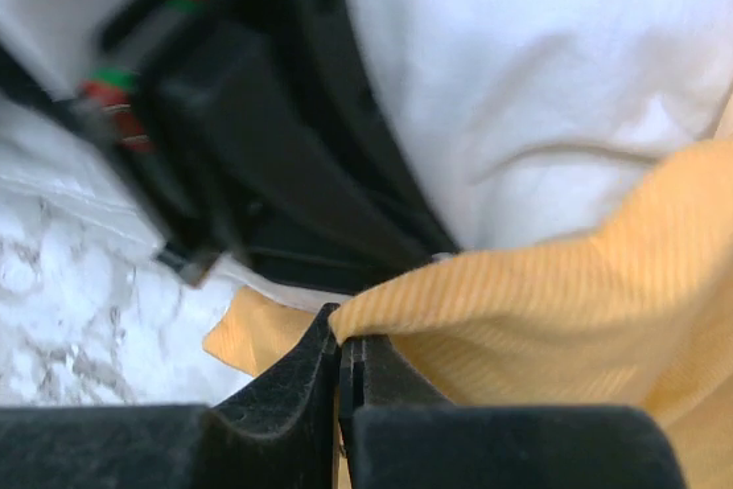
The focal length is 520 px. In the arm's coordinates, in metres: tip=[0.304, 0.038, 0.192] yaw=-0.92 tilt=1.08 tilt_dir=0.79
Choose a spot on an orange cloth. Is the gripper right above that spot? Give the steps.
Orange cloth: at (657, 312)
Going straight down, the gripper lands at: (424, 330)
Error right in the picture: about 0.084 m
Error up in the picture: about -0.001 m
Picture right, in the arm's axes = (cos(yaw), sin(yaw)) = (cos(-0.92), sin(-0.92)) = (0.606, -0.796)
Picture up, in the arm's axes = (-sin(yaw), cos(yaw)) = (0.796, 0.606)
Move = error right * picture right + error up * picture up = 0.084 * (0.606, -0.796) + (-0.001) * (0.796, 0.606) = (0.050, -0.067) m
New position = tip + move = (0.304, 0.038) + (0.050, -0.067) = (0.354, -0.029) m
Length of the move = sqrt(0.050^2 + (-0.067)^2) = 0.084 m
Lined up (within 0.02 m)? 0.084 >= 0.02, so no
